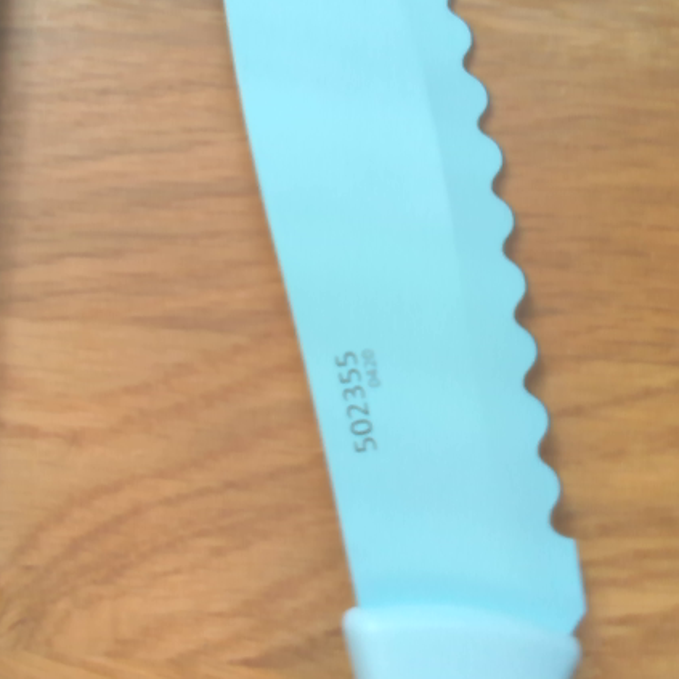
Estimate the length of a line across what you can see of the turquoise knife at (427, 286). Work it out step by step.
Real size ≈ 3.5 cm
Opposite edges: (293, 312), (516, 269)
Apparent size = √((516 − 293)² + (312 − 269)²) = 227 px
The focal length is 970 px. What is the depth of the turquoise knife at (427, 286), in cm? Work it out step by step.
Depth = focal length × real size ÷ apparent size = 970 × 3.5 ÷ 227 = 15.0 cm
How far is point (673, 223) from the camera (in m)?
0.151
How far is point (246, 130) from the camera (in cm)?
15.0
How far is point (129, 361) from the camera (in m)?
0.147
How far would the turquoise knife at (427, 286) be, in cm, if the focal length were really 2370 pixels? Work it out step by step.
Depth = focal length × real size ÷ apparent size = 2370 × 3.5 ÷ 227 = 36.5 cm
